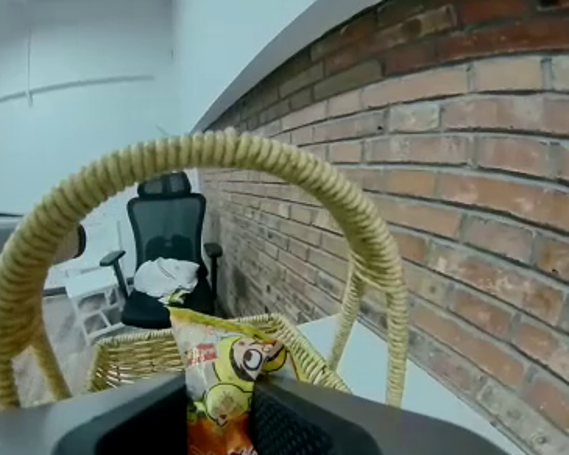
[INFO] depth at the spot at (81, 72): 1.51 metres
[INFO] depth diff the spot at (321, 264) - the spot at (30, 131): -0.64 metres
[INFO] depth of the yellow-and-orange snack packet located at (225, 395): 0.08 metres
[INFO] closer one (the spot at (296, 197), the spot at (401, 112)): The spot at (401, 112)
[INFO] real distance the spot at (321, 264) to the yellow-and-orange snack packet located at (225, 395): 0.63 metres
